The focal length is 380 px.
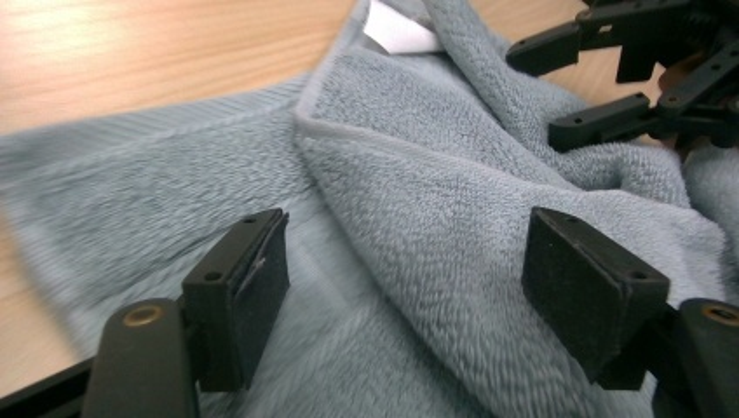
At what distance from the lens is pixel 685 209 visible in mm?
150

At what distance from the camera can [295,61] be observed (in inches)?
7.16

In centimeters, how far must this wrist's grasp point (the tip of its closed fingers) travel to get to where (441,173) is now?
2.6

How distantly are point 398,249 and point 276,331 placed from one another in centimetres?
3.7

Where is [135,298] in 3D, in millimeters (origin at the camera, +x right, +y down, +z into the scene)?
(-66, 25, 106)

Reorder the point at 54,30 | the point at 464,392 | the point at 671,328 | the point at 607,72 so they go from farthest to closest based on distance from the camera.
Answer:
1. the point at 607,72
2. the point at 54,30
3. the point at 464,392
4. the point at 671,328

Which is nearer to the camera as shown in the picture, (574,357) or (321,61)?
(574,357)

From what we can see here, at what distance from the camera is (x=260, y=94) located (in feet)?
0.53

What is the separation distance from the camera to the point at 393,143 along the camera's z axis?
5.16 inches

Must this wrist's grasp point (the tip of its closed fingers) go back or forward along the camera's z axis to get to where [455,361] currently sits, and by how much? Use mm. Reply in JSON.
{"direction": "back", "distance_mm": 26}

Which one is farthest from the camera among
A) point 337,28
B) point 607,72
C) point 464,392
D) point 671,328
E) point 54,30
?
point 607,72

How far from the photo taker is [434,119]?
0.17 meters

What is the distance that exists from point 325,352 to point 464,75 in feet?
0.55

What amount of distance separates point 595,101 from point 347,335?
0.29m

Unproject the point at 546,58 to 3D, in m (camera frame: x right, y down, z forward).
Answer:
(0.100, -0.086, 0.214)

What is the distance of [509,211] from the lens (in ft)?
0.39

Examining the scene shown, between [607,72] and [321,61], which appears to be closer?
[321,61]

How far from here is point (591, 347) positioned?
73 mm

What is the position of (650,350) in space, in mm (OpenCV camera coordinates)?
(49, 25, 66)

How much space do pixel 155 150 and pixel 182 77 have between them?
0.04 m

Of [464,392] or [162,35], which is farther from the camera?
[162,35]

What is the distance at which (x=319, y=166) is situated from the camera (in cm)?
12.7

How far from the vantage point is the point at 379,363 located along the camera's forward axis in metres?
0.10

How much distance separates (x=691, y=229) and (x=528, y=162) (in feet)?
0.21

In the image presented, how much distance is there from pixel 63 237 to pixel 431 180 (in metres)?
0.11

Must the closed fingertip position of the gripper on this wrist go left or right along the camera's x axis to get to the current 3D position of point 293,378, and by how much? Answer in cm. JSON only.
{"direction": "left", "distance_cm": 2.8}

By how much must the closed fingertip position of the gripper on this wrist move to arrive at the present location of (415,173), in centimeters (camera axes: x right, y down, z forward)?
(0.5, -1.9, 0.8)
